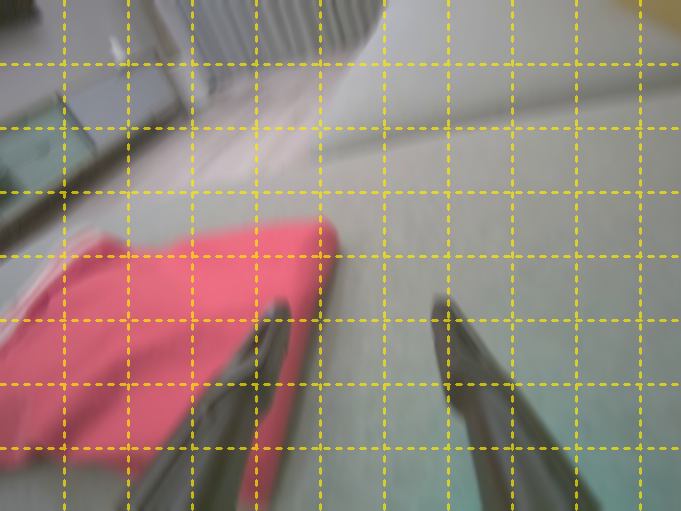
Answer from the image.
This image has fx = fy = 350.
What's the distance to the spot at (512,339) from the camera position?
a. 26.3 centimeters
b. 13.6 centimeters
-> b
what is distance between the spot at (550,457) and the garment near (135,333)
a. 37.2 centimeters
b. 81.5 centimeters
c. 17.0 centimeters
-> c
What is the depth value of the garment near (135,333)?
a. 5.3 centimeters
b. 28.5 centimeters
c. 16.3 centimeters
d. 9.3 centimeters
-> c
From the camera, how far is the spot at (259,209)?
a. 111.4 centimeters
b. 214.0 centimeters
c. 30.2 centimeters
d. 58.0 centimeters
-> c
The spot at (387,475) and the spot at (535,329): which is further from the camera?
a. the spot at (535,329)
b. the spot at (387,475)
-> a
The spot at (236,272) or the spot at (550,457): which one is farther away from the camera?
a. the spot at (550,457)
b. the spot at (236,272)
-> b
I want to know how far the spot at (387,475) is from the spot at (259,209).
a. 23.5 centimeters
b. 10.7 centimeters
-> a
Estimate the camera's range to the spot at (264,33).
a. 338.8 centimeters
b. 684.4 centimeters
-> a
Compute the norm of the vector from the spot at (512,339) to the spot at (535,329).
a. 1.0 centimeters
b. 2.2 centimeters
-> a
